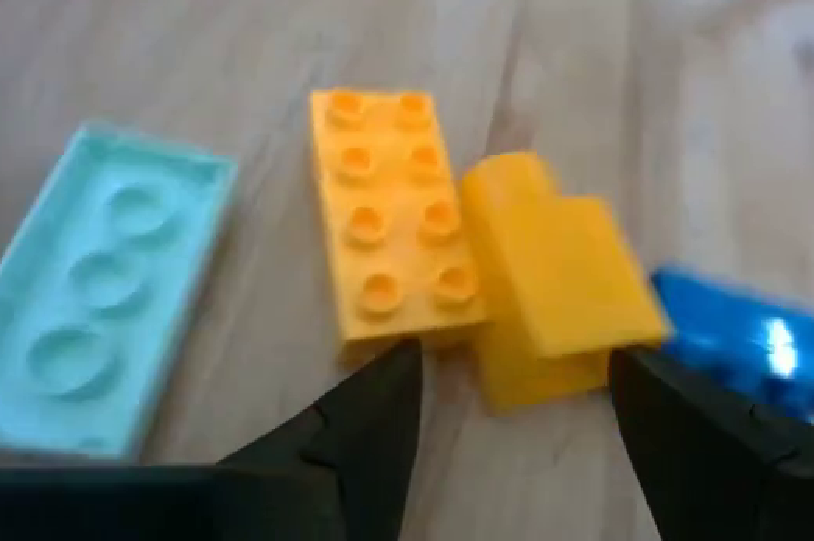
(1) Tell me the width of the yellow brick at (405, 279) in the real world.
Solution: 3.0 centimeters
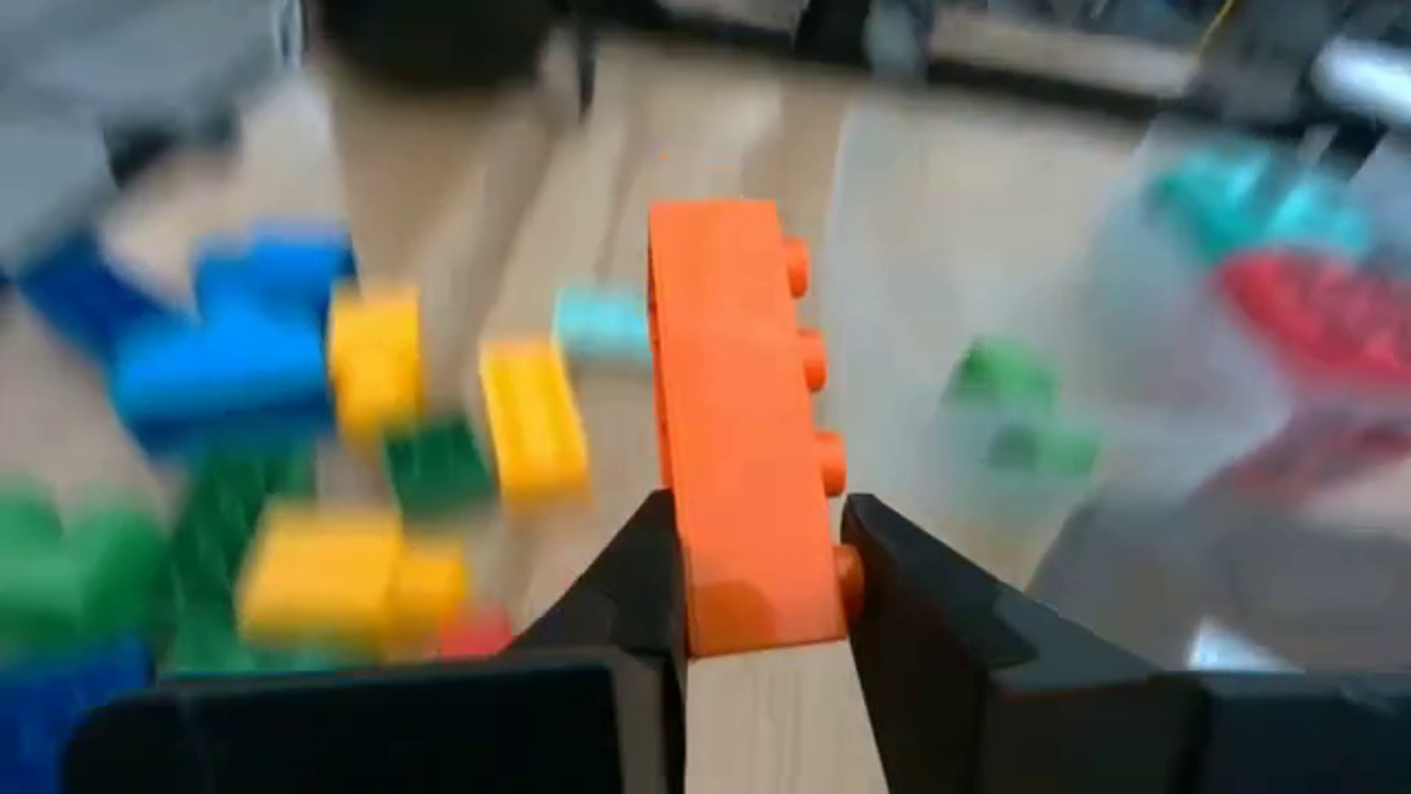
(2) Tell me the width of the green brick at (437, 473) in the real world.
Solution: 2.9 centimeters
